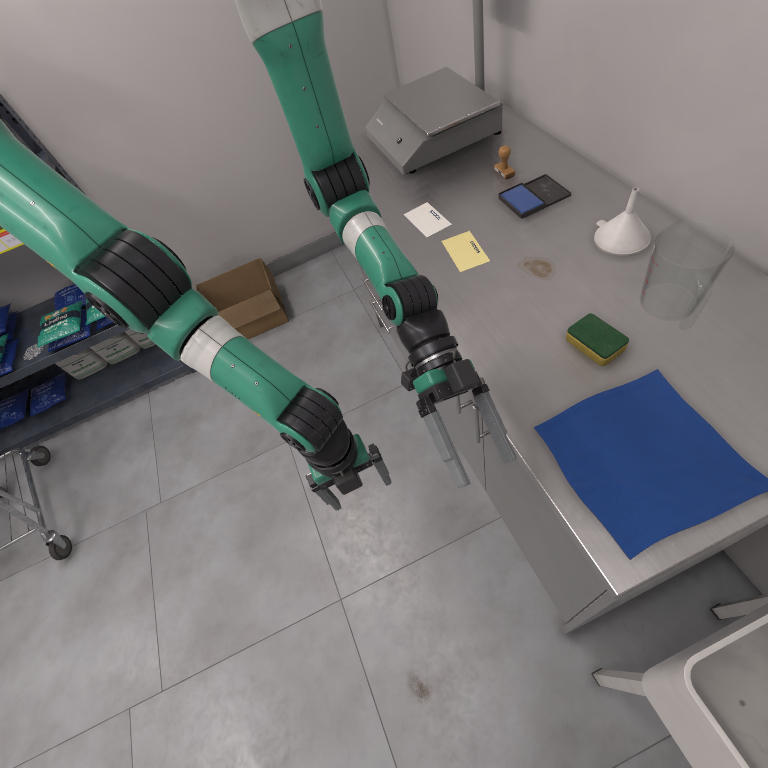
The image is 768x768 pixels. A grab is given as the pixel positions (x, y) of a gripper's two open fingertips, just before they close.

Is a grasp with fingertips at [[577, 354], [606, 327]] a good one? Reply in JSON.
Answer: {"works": true}

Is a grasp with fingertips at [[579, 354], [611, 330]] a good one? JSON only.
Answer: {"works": true}

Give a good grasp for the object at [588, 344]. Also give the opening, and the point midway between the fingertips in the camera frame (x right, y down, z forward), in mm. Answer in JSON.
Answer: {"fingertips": [[588, 362], [630, 344]], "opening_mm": 88, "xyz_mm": [429, -57, 843]}

